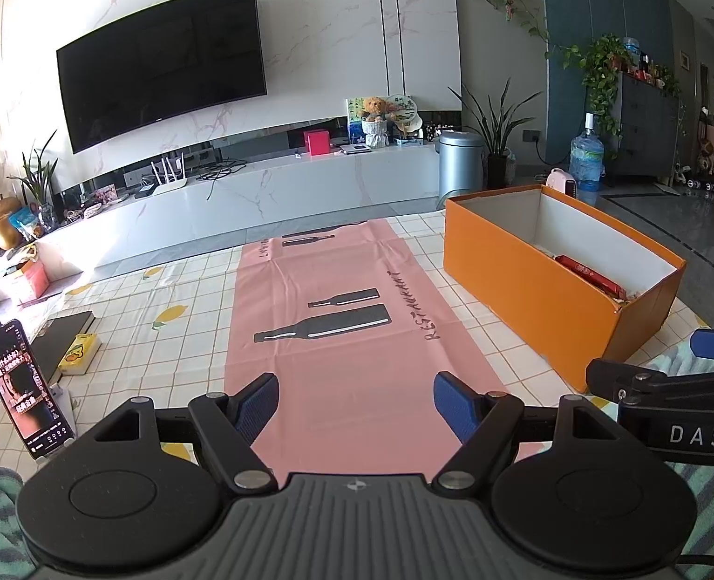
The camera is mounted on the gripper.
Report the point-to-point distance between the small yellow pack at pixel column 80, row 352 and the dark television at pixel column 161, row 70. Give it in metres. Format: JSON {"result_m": 1.68}
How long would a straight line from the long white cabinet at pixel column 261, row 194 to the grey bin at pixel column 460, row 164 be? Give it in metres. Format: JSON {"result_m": 1.05}
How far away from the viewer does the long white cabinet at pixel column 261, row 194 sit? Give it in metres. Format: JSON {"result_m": 1.72}
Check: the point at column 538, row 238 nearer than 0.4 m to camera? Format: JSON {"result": false}
